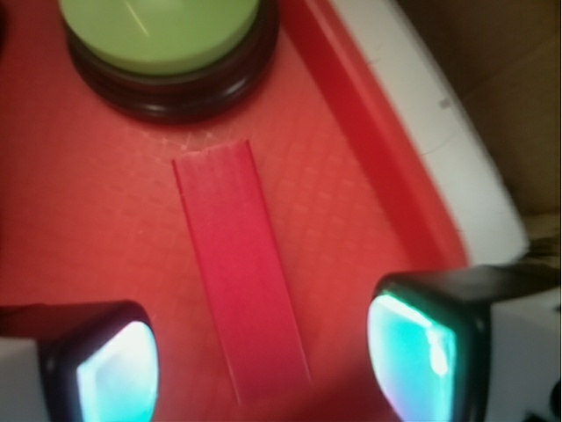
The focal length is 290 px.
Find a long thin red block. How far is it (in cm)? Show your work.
Pixel: (241, 264)
Endpoints: (209, 148), (274, 395)
Size in the image = sqrt((274 - 209)^2 + (395 - 148)^2) = 255 px
Physical size: about 9.2 cm
Depth = focal length * physical size / size in the image = 290 * 9.2 / 255 = 10.5 cm
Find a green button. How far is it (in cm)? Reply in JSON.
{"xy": [163, 35], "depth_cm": 9.3}
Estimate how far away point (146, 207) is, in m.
0.117
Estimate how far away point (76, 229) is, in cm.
11.3
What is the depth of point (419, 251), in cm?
12.2
